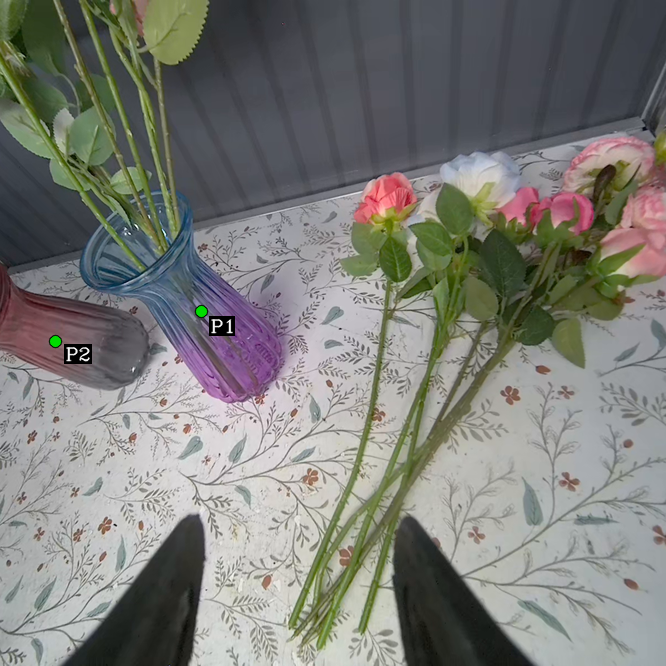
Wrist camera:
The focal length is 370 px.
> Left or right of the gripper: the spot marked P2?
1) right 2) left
2
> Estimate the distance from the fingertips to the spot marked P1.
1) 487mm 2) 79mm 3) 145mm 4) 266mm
4
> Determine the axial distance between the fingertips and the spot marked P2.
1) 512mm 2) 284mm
2
